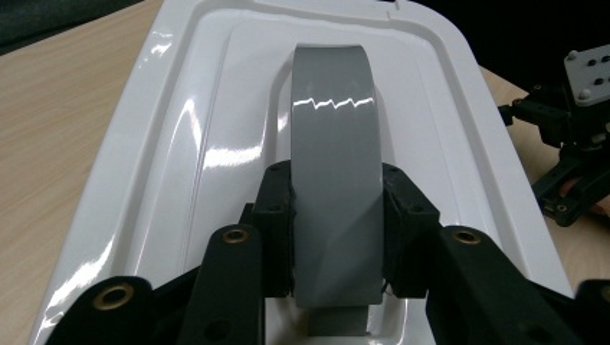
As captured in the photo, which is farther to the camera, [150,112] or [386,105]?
[386,105]

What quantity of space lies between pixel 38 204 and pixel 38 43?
0.19m

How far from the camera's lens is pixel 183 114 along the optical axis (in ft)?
0.51

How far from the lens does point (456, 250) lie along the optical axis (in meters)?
0.07

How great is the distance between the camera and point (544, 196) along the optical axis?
24.5cm

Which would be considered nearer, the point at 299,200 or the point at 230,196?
the point at 299,200

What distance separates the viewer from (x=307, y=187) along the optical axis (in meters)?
0.09

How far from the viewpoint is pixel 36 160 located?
249 mm

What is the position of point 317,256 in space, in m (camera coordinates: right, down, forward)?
(0.003, 0.023, 0.087)

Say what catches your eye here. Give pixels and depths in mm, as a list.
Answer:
- grey handle [334,178]: 88 mm

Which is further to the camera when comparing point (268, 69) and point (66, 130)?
point (66, 130)

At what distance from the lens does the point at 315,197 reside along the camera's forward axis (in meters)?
0.09

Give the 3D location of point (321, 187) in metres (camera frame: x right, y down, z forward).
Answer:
(0.005, 0.004, 0.088)

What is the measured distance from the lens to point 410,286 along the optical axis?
0.259 feet

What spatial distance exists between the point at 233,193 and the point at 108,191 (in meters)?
0.05

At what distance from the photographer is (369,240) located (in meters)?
0.09

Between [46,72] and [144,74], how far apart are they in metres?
0.23

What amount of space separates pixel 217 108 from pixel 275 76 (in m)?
0.04
